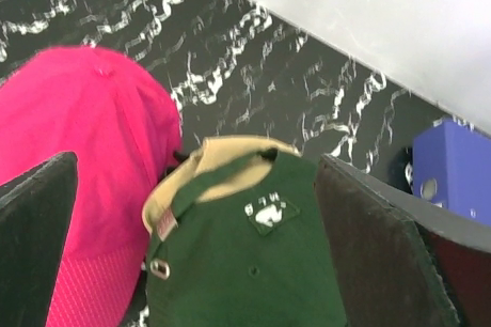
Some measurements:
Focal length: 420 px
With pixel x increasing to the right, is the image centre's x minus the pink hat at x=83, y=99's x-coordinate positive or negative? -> Positive.
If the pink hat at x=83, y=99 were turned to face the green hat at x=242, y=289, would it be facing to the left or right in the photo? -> Right.
